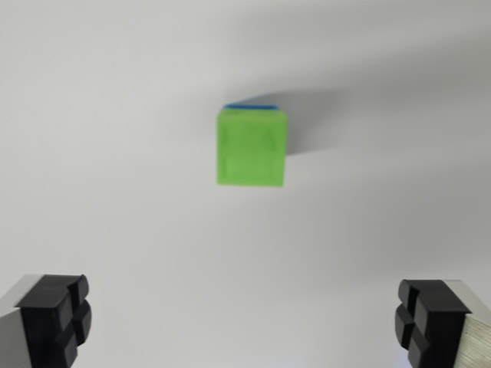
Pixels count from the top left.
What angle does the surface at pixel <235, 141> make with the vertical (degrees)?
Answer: 89
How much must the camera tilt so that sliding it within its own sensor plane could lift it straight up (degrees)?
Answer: 73
